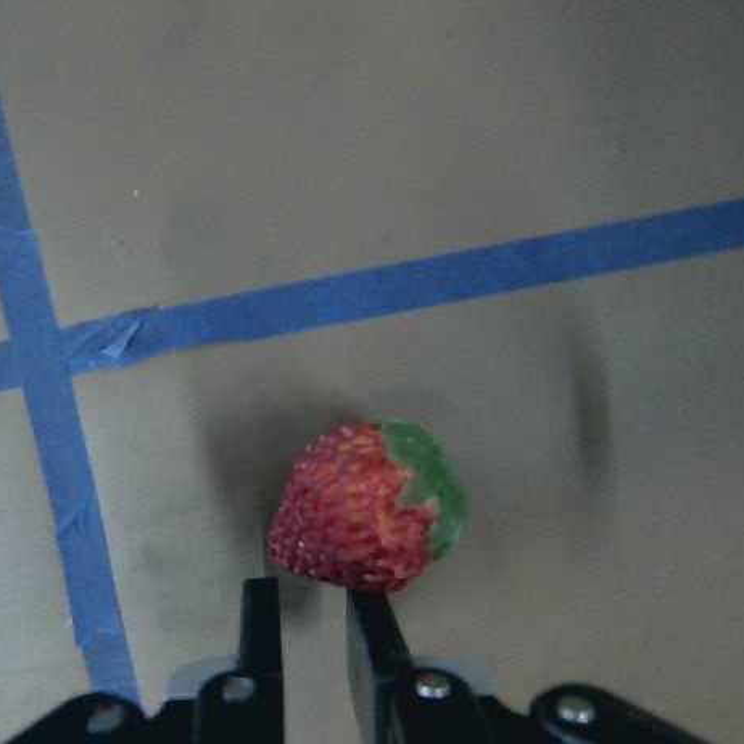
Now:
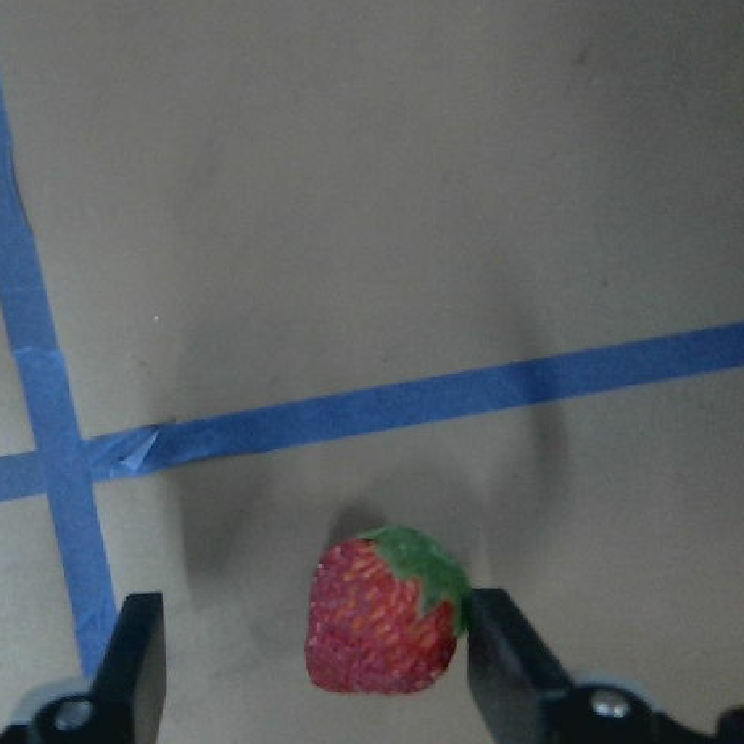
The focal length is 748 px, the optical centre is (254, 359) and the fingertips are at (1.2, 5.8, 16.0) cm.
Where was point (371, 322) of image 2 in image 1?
[369, 196]
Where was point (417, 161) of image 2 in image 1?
[416, 17]
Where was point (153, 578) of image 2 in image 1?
[139, 478]
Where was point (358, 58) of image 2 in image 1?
out of view
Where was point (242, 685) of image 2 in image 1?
[236, 593]
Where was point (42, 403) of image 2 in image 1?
[15, 288]
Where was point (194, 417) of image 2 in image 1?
[179, 302]
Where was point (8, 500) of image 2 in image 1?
out of view
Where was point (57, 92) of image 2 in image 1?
out of view
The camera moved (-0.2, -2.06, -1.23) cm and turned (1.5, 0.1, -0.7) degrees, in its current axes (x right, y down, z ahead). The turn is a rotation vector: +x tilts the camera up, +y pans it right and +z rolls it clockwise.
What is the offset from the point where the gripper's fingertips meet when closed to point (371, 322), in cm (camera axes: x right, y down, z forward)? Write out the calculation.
Match in image 1: (369, 196)
Lens distortion: small
With the camera's turn undone = (369, 196) rotated by (-1.5, -0.1, 0.7) degrees = (369, 218)
Shift in y = 218 - 322 = -104 px
Pixels from centre = 218 - 359 = -141 px
Depth = (focal length * move down - pixels from centre * move ahead) / shift = (748 * (-2.06) - (-141) * (-1.23)) / (-104) = (-1540.88 - 173.43) / (-104) = -1714.31 / (-104) = 16.5 cm
Right of the camera = (x - centre x) * depth / focal length = (371 - 254) * 16.5 / 748 = 2.6 cm
Down from the camera = (y - centre y) * depth / focal length = (322 - 359) * 16.5 / 748 = -0.8 cm
Offset = (right, down, depth) - fingertips = (2.6, -0.8, 16.5) - (1.2, 5.8, 16.0) = (1.4, -6.6, 0.5) cm
If I closed now, would that point be between the fingertips? no
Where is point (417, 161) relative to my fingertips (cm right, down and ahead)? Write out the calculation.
Match in image 1: (416, 17)
Lens distortion: small
With the camera's turn undone = (416, 17) rotated by (-1.5, -0.1, 0.7) degrees = (417, 42)
Shift in y = 42 - 161 = -119 px
Pixels from centre = 42 - 359 = -317 px
Depth = (focal length * move down - pixels from centre * move ahead) / shift = (748 * (-2.06) - (-317) * (-1.23)) / (-119) = (-1540.88 - 389.91) / (-119) = -1930.79 / (-119) = 16.2 cm
Right of the camera = (x - centre x) * depth / focal length = (417 - 254) * 16.2 / 748 = 3.5 cm
Down from the camera = (y - centre y) * depth / focal length = (161 - 359) * 16.2 / 748 = -4.3 cm
Offset = (right, down, depth) - fingertips = (3.5, -4.3, 16.2) - (1.2, 5.8, 16.0) = (2.3, -10.1, 0.2) cm
If I closed now, would that point be between the fingertips? no
